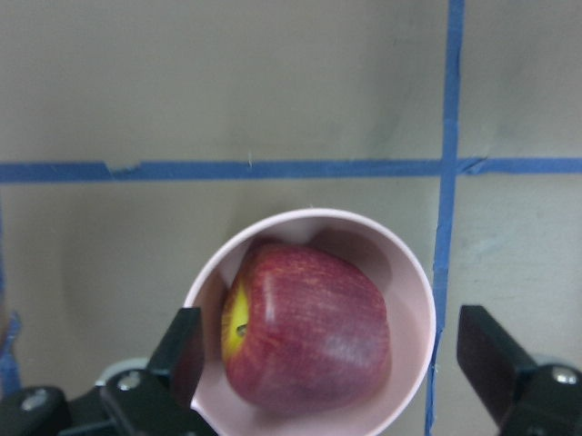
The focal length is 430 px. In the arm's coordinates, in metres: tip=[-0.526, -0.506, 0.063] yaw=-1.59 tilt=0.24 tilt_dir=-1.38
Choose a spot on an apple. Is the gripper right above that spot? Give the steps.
Apple: at (306, 338)
Spot straight below the gripper: (317, 303)
Offset right in the image ≈ -0.006 m
Offset up in the image ≈ -0.012 m
Image right, in the arm's axes = (cos(yaw), sin(yaw)) = (cos(-1.59), sin(-1.59)) = (-0.019, -1.000)
Image up, in the arm's axes = (-sin(yaw), cos(yaw)) = (1.000, -0.019)
Move = offset right × image right + offset up × image up = -0.006 × (-0.019, -1.000) + (-0.012) × (1.000, -0.019) = (-0.012, 0.006) m
New position = tip + move = (-0.526, -0.506) + (-0.012, 0.006) = (-0.538, -0.500) m
Distance to move = √((-0.012)² + 0.006²) = 0.013 m
Lined up (within 0.02 m)? 0.013 < 0.02, so yes
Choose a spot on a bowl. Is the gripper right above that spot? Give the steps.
Bowl: at (348, 235)
Spot straight below the gripper: (317, 303)
Offset right in the image ≈ 0.024 m
Offset up in the image ≈ 0.021 m
Image right, in the arm's axes = (cos(yaw), sin(yaw)) = (cos(-1.59), sin(-1.59)) = (-0.019, -1.000)
Image up, in the arm's axes = (-sin(yaw), cos(yaw)) = (1.000, -0.019)
Move = offset right × image right + offset up × image up = 0.024 × (-0.019, -1.000) + 0.021 × (1.000, -0.019) = (0.021, -0.024) m
New position = tip + move = (-0.526, -0.506) + (0.021, -0.024) = (-0.505, -0.530) m
Distance to move = √(0.021² + (-0.024)²) = 0.032 m
Lined up (within 0.02 m)? 0.032 ≥ 0.02, so no
